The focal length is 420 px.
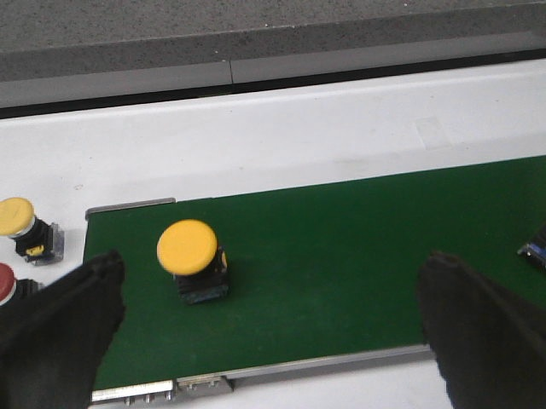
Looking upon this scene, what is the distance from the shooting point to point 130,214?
0.362m

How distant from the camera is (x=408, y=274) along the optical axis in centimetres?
32.8

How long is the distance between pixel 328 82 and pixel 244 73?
109 mm

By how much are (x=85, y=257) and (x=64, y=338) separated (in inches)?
11.66

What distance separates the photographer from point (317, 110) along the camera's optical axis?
1.685ft

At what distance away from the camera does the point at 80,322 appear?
0.080 m

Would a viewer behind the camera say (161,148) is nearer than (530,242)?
No

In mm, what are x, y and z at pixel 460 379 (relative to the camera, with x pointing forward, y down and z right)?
(83, 38, 37)

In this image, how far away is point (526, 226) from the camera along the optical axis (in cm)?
34.7

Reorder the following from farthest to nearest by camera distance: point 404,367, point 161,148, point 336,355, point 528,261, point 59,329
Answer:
point 161,148 > point 404,367 > point 528,261 > point 336,355 > point 59,329

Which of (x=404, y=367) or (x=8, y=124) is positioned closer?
(x=404, y=367)

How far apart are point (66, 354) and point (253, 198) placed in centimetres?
29.5

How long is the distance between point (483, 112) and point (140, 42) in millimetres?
402

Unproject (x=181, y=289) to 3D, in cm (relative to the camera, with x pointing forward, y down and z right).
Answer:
(29.9, 7.4, -6.6)

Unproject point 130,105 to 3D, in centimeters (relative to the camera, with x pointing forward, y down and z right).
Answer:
(52.6, -10.1, -18.0)

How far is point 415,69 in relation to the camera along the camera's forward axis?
546mm

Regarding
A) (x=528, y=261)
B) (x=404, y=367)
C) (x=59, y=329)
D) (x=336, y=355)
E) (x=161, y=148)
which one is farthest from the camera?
(x=161, y=148)

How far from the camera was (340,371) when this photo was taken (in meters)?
0.356

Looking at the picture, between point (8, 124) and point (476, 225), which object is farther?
point (8, 124)

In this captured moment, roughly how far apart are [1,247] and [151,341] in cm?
22.3

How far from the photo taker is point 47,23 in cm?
46.2

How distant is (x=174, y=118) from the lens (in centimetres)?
51.1
